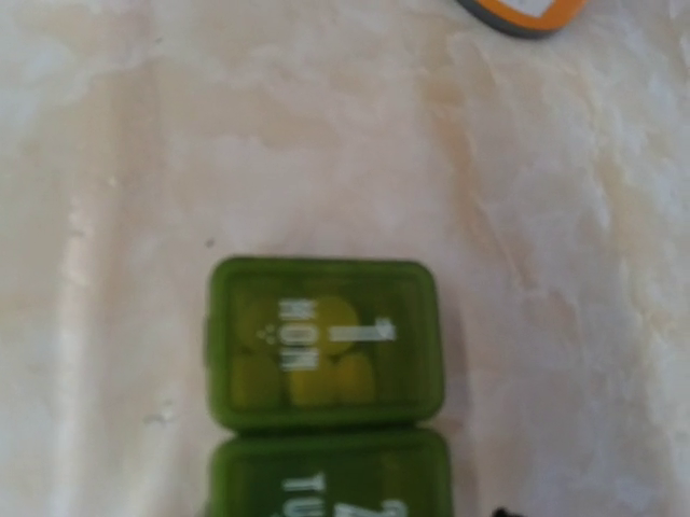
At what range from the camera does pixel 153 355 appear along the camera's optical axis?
10.4 cm

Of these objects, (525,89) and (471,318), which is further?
(525,89)

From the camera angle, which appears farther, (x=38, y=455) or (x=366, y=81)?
(x=366, y=81)

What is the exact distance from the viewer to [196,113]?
120 mm

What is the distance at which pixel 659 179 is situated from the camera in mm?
157

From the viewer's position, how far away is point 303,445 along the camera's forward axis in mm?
84

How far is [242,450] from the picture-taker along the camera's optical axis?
0.082 metres

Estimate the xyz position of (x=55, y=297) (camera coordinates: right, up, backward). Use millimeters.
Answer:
(-56, -8, -101)

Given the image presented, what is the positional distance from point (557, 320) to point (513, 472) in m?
0.039

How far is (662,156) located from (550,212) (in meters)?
0.056

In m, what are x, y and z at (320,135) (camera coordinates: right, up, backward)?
(-0.004, 0.029, -0.128)

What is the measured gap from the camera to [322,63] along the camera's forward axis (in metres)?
0.134

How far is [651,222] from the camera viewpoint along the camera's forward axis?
15.1cm

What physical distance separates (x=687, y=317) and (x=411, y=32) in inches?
4.52

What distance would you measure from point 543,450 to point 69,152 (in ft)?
0.416

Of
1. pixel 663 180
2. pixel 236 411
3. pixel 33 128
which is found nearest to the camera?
pixel 236 411

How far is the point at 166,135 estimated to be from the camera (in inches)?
4.61

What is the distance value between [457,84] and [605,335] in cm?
7.8

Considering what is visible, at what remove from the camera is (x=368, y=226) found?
12.4 cm

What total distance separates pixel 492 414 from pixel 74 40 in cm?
13.0

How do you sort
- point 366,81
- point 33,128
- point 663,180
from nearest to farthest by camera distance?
1. point 33,128
2. point 366,81
3. point 663,180

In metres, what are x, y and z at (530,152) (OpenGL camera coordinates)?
(0.052, 0.029, -0.144)

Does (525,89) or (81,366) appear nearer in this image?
(81,366)
